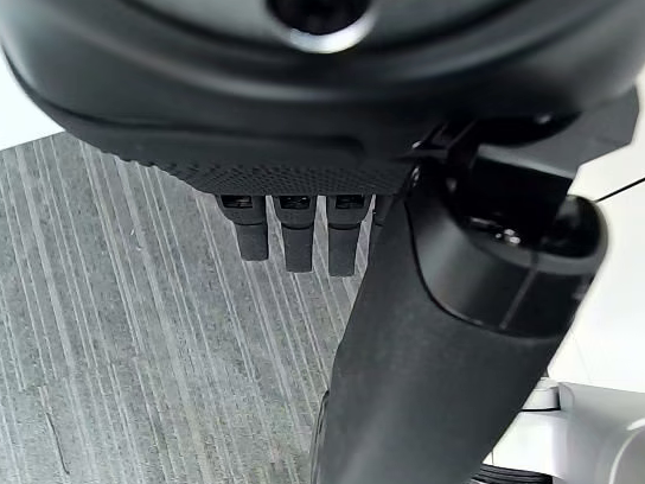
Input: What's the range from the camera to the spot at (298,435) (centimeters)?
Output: Roughly 54.9 centimeters.
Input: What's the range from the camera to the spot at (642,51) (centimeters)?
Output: Roughly 5.0 centimeters.
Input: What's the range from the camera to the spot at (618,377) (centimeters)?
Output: Roughly 41.5 centimeters.
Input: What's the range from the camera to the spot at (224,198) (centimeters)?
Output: Roughly 12.4 centimeters.
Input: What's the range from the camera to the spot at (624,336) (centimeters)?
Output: Roughly 39.3 centimeters.
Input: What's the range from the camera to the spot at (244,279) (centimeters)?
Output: Roughly 58.0 centimeters.
